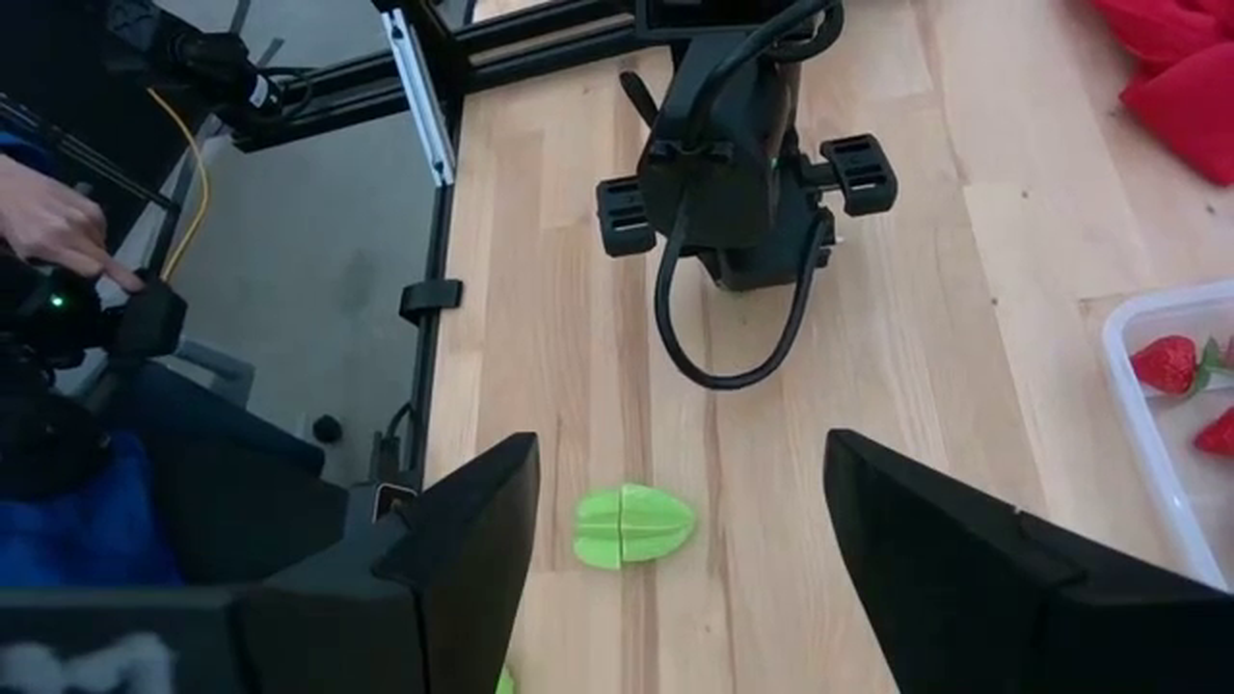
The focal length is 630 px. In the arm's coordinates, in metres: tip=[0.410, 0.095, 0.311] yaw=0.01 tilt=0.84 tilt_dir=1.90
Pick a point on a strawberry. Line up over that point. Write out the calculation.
Strawberry: pixel (1163, 363)
Going straight down, the gripper lands at: (801, 582)
Offset right in the picture: about 0.211 m
Offset up in the picture: about 0.109 m
Picture right, in the arm's axes = (cos(yaw), sin(yaw)) = (cos(0.01), sin(0.01)) = (1.000, 0.010)
Picture up, in the arm's axes = (-sin(yaw), cos(yaw)) = (-0.010, 1.000)
Move = offset right * picture right + offset up * picture up = 0.211 * (1.000, 0.010) + 0.109 * (-0.010, 1.000) = (0.210, 0.111) m
Goal = tip + move = (0.410, 0.095) + (0.210, 0.111) = (0.620, 0.206) m
Distance to move = sqrt(0.210^2 + 0.111^2) = 0.238 m
Lined up before moving (within 0.02 m)? 0.238 >= 0.02, so no
